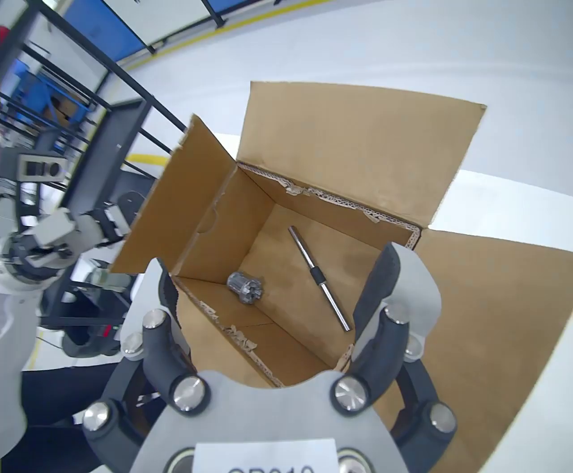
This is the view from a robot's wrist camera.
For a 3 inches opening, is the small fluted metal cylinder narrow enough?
yes
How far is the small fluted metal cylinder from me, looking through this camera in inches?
approx. 15.7 inches
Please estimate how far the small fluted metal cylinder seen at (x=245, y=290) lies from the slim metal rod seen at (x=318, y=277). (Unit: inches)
approx. 5.3 inches
